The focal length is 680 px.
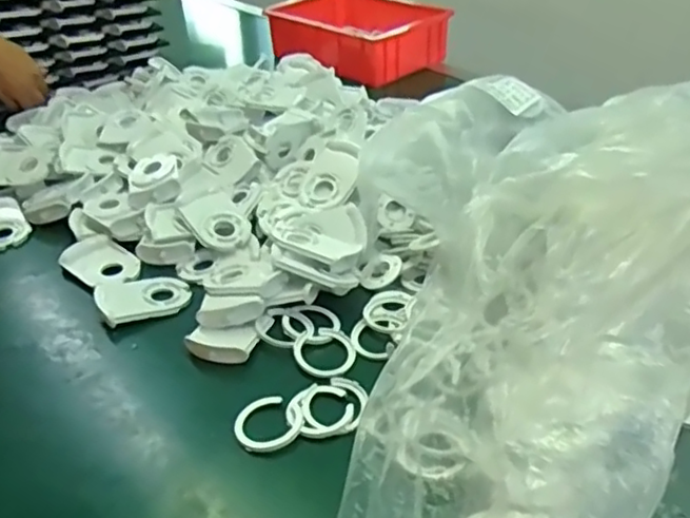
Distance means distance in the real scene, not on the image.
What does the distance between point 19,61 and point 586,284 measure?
92.7 cm

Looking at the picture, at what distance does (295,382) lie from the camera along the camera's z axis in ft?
1.79

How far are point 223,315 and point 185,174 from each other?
0.25 meters

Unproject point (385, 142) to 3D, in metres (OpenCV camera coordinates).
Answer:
(0.041, -0.120, 0.700)

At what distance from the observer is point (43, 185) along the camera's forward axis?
82.5cm

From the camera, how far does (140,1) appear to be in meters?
1.17

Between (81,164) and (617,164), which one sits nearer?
(617,164)

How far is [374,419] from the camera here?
445mm

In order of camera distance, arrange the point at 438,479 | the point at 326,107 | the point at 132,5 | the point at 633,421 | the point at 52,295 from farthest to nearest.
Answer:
the point at 132,5 > the point at 326,107 > the point at 52,295 > the point at 438,479 > the point at 633,421

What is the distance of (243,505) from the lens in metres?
0.46

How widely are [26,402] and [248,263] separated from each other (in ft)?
0.77

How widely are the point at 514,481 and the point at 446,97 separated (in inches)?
17.20

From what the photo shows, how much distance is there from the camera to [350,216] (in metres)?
0.68

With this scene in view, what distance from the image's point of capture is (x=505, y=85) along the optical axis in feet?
2.39

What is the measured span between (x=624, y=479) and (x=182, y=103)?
782mm

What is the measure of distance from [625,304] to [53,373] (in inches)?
17.89

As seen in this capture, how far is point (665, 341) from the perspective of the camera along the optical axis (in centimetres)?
43.3

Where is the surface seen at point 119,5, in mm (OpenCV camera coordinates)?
(-387, -434, 1170)

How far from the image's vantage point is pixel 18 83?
105.9 centimetres

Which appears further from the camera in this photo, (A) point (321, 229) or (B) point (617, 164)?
(A) point (321, 229)

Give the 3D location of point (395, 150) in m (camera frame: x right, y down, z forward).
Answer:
(0.052, -0.112, 0.699)

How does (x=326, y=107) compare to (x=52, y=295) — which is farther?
(x=326, y=107)

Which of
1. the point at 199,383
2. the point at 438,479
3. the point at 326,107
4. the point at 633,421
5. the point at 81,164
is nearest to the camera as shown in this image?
the point at 633,421
